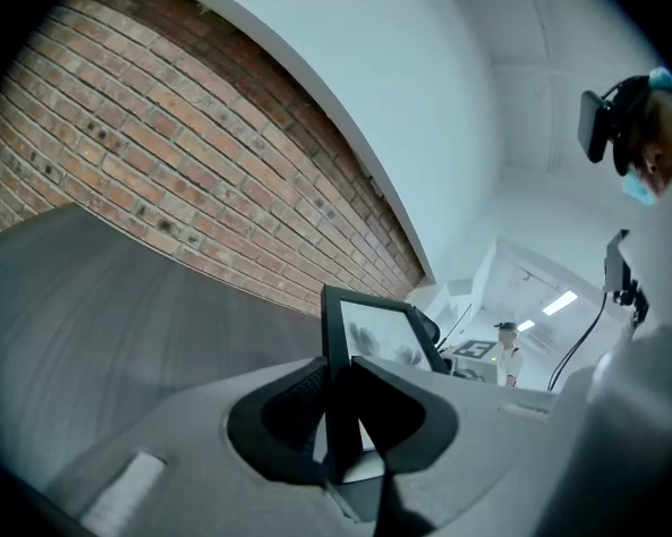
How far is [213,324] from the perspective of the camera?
1.240 ft

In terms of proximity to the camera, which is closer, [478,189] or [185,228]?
[185,228]

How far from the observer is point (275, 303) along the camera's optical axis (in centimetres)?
73.2

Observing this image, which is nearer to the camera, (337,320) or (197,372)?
(337,320)

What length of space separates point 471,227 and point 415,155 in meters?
1.075

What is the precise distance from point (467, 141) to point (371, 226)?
2.770ft

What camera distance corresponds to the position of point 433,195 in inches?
30.23

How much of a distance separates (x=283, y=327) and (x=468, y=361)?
57.3 centimetres

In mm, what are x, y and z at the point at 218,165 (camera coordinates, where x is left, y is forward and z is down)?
(351, 413, -307)

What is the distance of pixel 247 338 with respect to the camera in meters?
0.428

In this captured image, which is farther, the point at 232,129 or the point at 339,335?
the point at 232,129

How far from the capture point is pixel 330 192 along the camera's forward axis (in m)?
0.644

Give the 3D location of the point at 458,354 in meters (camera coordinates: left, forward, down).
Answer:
(-0.178, 0.200, 0.125)

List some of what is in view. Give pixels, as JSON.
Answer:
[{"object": "brick wall", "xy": [153, 158]}]

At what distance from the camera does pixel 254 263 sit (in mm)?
611

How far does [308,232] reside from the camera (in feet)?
2.215

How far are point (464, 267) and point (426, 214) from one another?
72.9 cm

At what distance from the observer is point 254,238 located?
572 millimetres
